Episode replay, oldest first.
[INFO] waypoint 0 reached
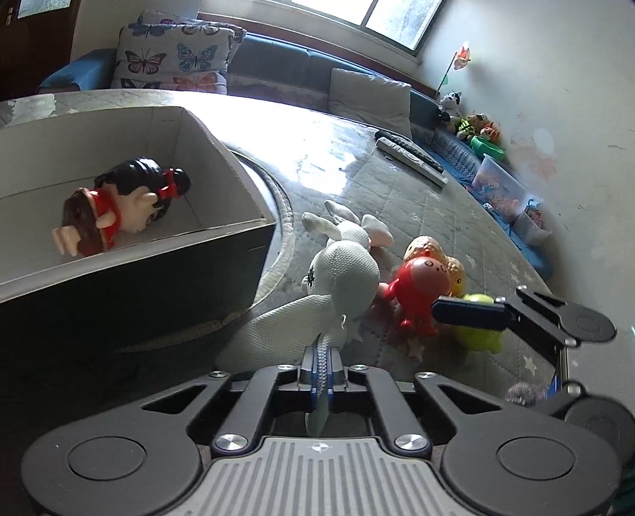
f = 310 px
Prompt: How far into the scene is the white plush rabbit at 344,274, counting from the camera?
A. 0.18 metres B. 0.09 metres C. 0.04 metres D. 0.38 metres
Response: A

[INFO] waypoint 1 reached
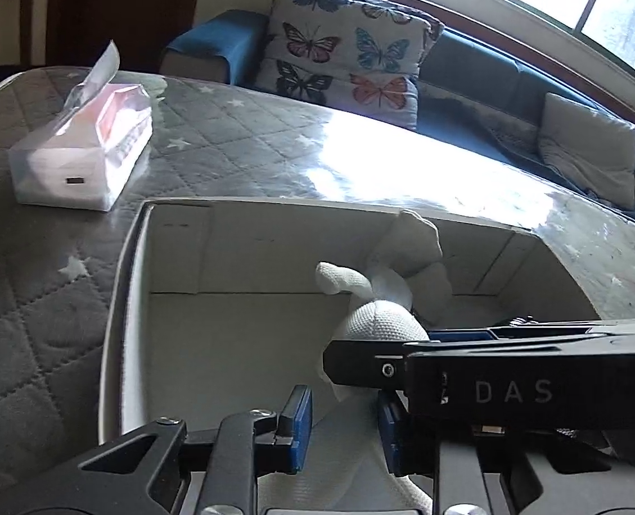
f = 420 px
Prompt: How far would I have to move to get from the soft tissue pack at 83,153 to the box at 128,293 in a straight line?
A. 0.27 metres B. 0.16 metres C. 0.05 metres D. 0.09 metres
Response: B

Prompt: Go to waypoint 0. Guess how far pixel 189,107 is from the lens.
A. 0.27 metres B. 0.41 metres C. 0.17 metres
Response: B

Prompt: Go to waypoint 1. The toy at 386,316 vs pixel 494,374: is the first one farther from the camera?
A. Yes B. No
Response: A

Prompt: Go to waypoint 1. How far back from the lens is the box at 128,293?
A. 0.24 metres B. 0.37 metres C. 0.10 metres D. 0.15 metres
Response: D

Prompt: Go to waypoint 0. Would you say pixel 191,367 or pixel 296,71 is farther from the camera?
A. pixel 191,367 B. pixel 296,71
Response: B

